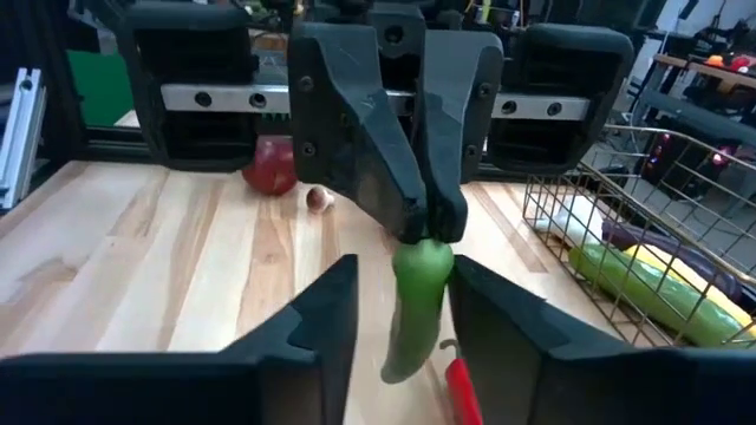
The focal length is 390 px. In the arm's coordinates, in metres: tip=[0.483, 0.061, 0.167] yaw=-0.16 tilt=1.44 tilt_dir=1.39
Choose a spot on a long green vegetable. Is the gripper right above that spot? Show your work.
Long green vegetable: at (417, 295)
Spot straight below the gripper: (412, 274)
Gap right in the image ~ 0.000 m
Gap up in the image ~ -0.013 m
Image right, in the arm's axes = (cos(yaw), sin(yaw)) = (cos(-0.16), sin(-0.16)) = (0.987, -0.159)
Image up, in the arm's axes = (-sin(yaw), cos(yaw)) = (0.159, 0.987)
Move = gap right * image right + gap up * image up = 0.000 * (0.987, -0.159) + (-0.013) * (0.159, 0.987) = (-0.002, -0.013) m
Goal = tip + move = (0.483, 0.061) + (-0.002, -0.013) = (0.481, 0.048) m
Length of the move = sqrt((-0.002)**2 + (-0.013)**2) = 0.013 m
Lined up (within 0.02 m)? 0.013 < 0.02, so yes
